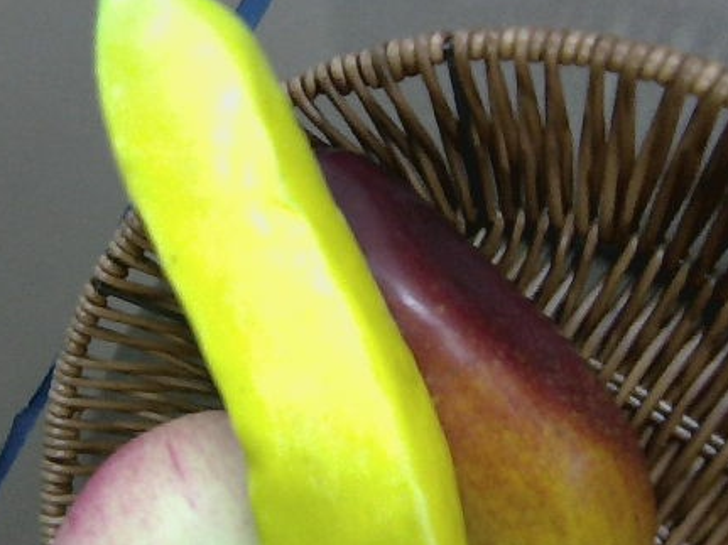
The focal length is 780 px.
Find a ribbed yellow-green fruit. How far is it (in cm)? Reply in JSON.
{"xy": [321, 387], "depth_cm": 12.2}
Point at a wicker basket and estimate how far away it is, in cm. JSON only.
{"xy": [637, 181], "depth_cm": 16.9}
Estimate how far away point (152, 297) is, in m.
0.215
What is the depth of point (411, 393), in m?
0.122
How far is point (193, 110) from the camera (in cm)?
13.3
